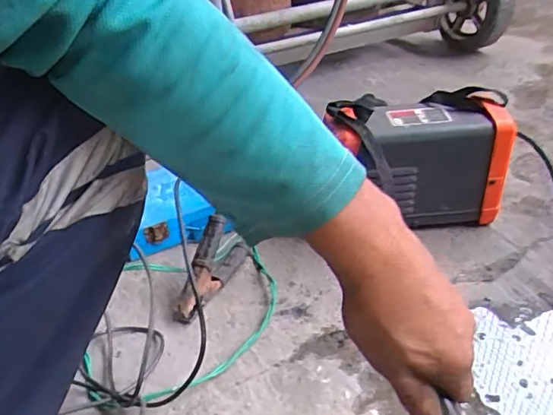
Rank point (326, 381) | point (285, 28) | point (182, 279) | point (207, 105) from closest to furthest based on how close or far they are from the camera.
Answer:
point (207, 105), point (326, 381), point (182, 279), point (285, 28)

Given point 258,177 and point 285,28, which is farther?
point 285,28

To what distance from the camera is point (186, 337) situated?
62.5cm

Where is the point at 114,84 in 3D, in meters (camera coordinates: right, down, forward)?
(-0.086, -0.065, 0.278)

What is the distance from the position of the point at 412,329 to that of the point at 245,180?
0.435ft

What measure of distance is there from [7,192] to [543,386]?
1.735 feet

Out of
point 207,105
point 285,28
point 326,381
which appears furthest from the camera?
point 285,28

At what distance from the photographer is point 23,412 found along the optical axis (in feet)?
1.13

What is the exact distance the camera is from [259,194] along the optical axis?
0.977 ft

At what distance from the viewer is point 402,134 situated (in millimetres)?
697

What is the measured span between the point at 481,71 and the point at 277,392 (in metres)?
1.03

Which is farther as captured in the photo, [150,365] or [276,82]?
[150,365]

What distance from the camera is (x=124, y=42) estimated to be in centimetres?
26.4

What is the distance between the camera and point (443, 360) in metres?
0.32

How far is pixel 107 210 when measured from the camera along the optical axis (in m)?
0.34

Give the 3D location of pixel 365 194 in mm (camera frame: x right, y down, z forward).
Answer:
(53, -7, 313)

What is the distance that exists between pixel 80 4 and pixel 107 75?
38mm

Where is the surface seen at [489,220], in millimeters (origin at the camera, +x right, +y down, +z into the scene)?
(312, 18, 769)

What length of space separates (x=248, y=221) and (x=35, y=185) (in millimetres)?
124

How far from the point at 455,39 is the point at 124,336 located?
120.7cm

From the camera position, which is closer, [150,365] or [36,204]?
[36,204]

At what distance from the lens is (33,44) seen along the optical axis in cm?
26.9

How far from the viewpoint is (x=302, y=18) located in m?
1.22
